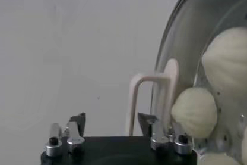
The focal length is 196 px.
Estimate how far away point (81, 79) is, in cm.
52.2
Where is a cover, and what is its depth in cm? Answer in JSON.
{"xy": [185, 38], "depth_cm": 30.1}
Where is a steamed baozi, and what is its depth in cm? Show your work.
Pixel: (238, 62)
Edges: (237, 27), (237, 96)
Size in pixels = 96 − 27 = 69 px
True size ≈ 7.1 cm
Depth = focal length × true size / size in pixels = 196 × 7.1 / 69 = 20.2 cm
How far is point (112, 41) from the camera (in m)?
0.51
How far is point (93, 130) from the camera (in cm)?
53.5
